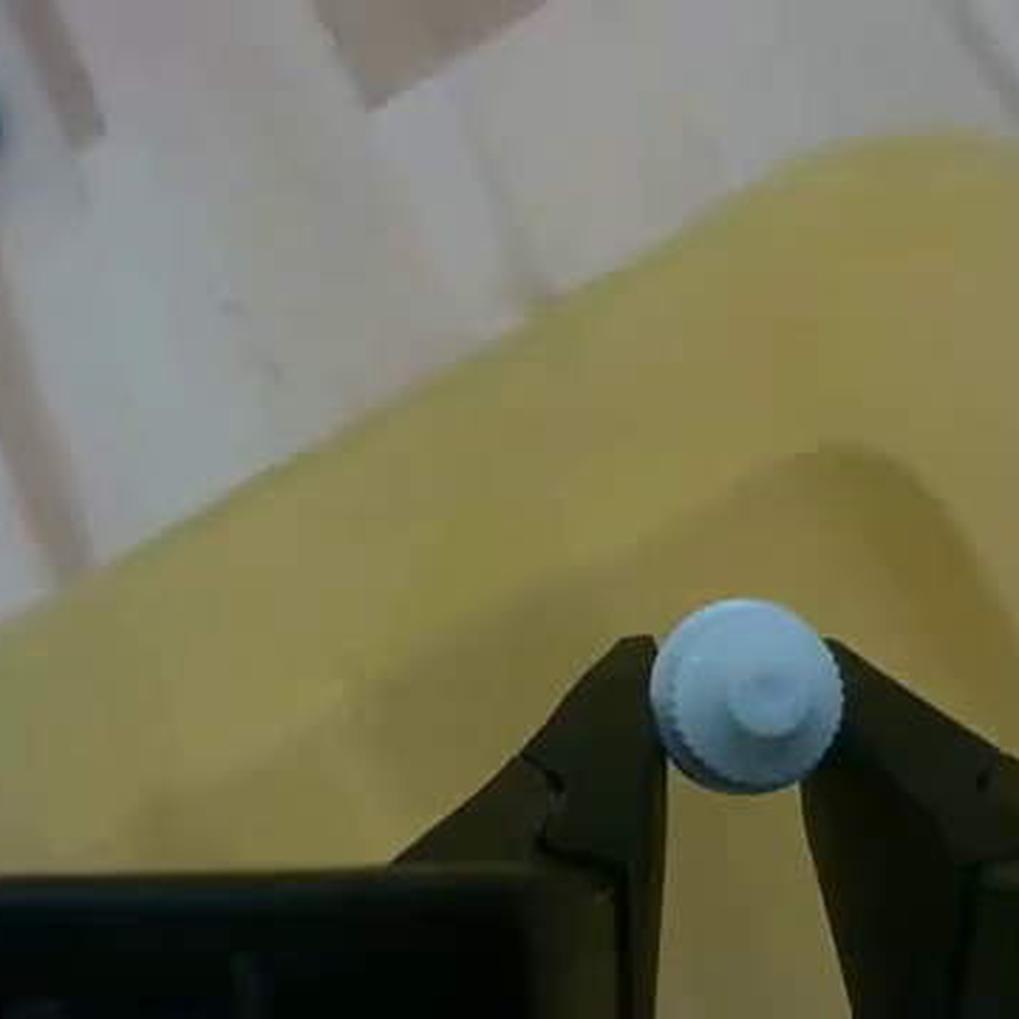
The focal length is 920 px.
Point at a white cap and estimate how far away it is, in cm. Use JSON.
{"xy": [745, 692], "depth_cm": 7.8}
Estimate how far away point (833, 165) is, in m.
0.14
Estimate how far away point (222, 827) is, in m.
0.14
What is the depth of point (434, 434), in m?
0.14
